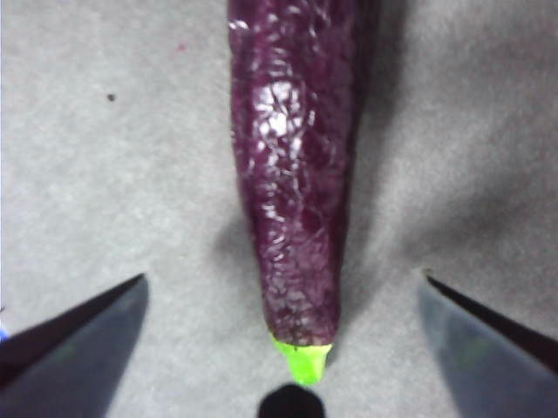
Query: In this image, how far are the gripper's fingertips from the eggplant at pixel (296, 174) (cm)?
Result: About 4.4 cm from the eggplant at pixel (296, 174).
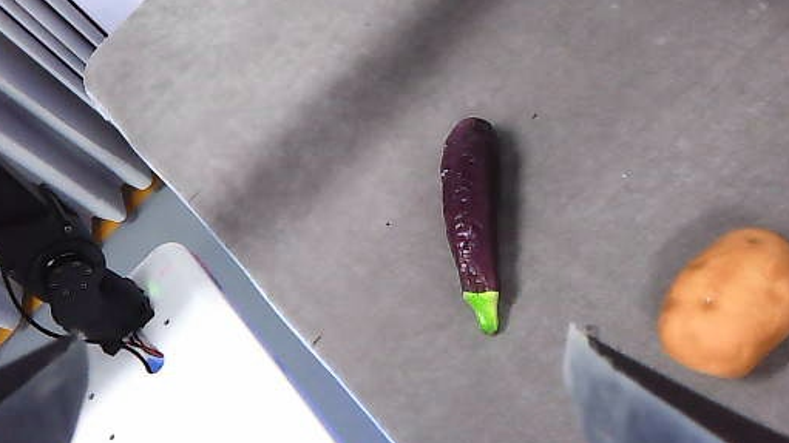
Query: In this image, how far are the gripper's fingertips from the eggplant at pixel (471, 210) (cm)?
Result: About 37.4 cm from the eggplant at pixel (471, 210).
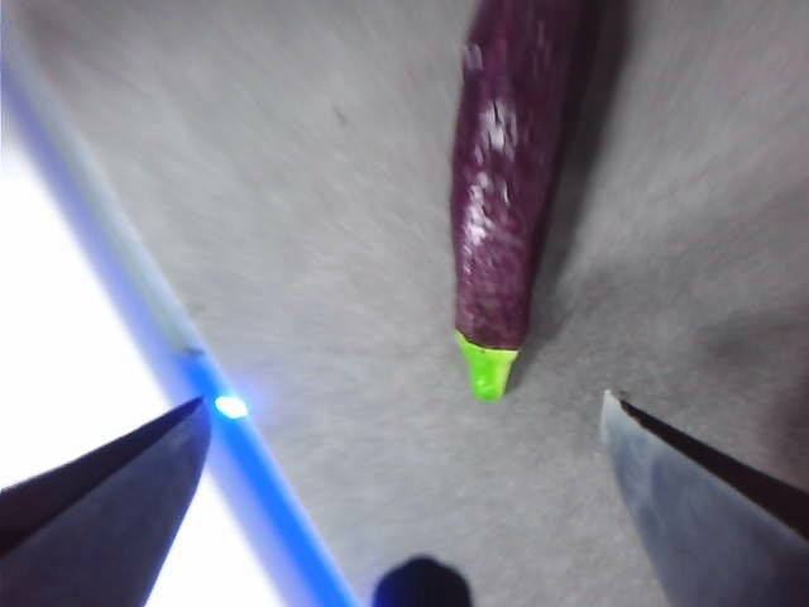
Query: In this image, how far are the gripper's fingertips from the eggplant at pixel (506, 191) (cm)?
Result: About 8.9 cm from the eggplant at pixel (506, 191).
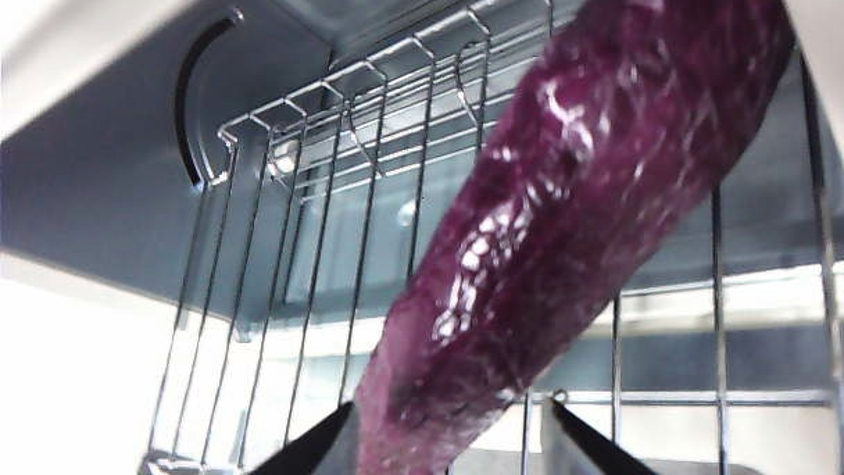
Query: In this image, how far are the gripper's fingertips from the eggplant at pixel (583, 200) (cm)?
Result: About 5.4 cm from the eggplant at pixel (583, 200).
